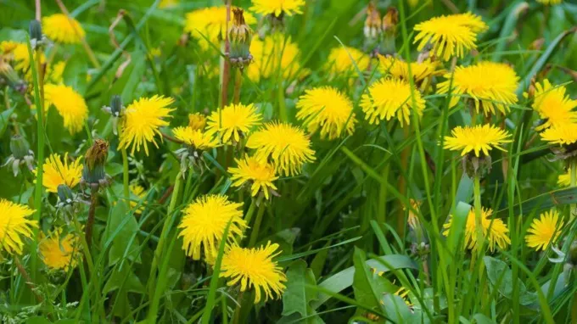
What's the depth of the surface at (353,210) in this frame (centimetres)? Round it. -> about 70 centimetres
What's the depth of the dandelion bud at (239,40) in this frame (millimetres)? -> about 626 millimetres
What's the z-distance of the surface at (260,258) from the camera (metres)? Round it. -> about 0.56 metres
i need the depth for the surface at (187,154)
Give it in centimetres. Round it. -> about 59 centimetres
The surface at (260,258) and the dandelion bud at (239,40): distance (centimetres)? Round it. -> about 13 centimetres
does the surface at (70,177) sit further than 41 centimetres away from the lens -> yes
